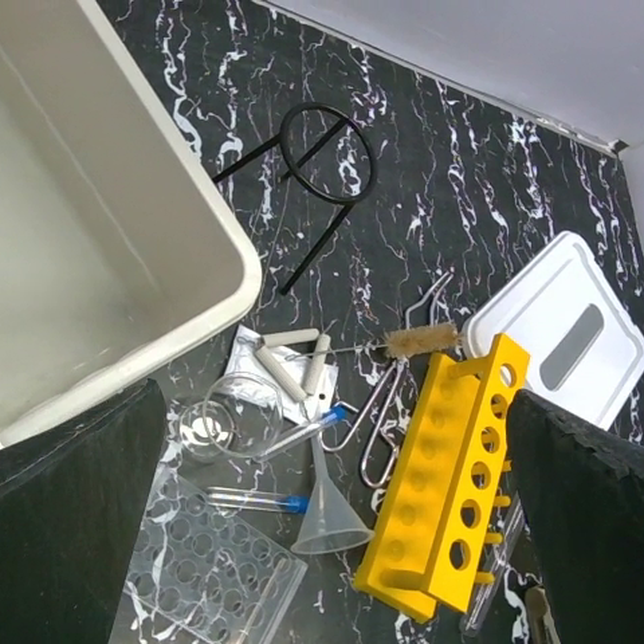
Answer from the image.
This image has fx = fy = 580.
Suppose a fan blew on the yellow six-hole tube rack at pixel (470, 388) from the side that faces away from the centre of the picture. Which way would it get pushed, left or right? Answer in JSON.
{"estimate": "left"}
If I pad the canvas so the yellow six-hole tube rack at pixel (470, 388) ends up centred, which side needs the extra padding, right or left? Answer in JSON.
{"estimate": "right"}
